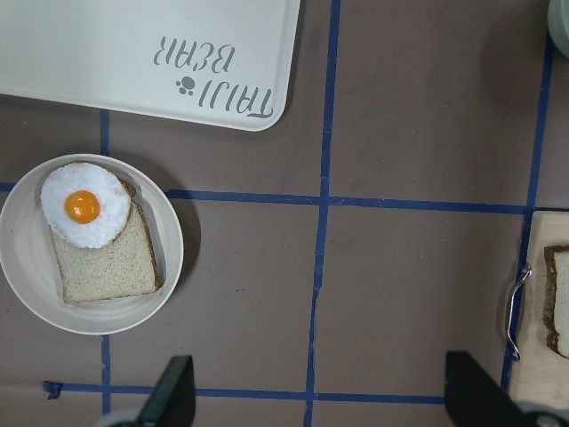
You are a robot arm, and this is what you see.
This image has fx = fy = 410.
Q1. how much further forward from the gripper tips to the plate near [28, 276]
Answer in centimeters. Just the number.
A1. 29.2

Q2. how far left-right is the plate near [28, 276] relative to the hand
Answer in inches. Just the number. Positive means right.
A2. -11.8

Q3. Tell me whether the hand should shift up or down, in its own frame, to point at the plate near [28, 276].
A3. down

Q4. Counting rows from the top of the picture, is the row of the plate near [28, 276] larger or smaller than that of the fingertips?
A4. smaller

